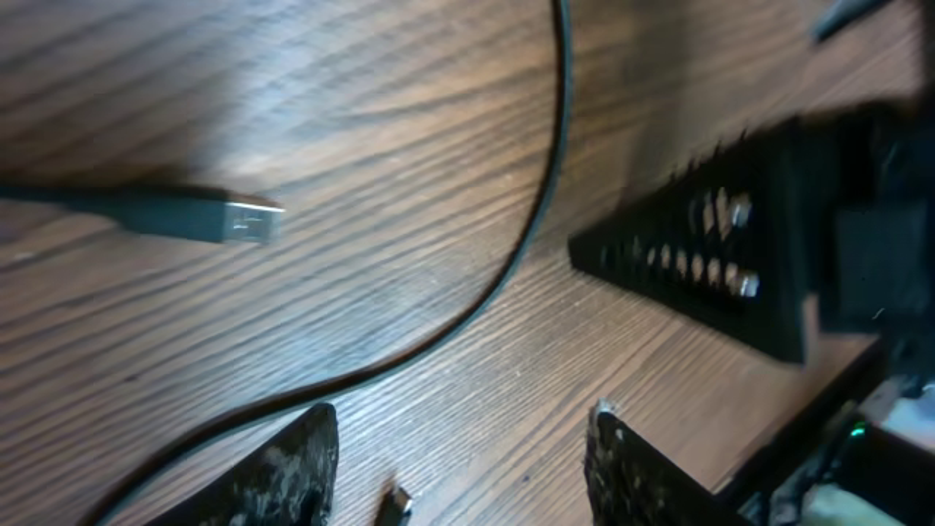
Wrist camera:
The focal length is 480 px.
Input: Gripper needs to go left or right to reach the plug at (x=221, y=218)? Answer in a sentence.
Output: To center on the plug at (x=221, y=218), the arm must translate left.
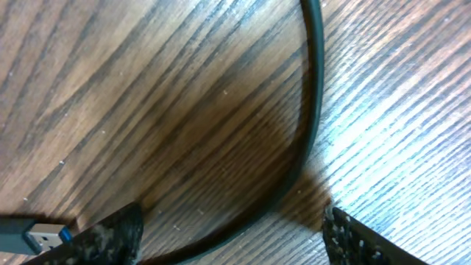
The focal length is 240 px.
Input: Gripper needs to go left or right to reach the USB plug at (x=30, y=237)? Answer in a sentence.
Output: To center on the USB plug at (x=30, y=237), the arm must translate left.
